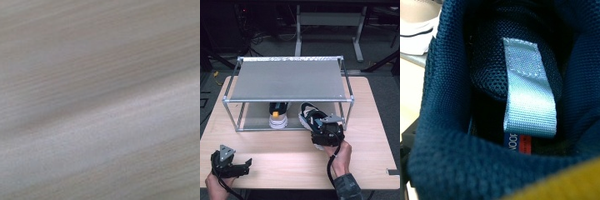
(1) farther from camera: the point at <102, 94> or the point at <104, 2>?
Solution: point at <104, 2>
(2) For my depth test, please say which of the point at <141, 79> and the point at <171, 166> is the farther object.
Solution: point at <141, 79>
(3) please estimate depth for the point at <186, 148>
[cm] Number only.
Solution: 14.0
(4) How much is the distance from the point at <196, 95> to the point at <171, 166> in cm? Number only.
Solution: 4.0
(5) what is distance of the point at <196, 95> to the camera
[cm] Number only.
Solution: 15.4
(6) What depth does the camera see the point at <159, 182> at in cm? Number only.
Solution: 13.2
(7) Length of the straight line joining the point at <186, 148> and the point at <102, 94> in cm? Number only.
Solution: 4.7
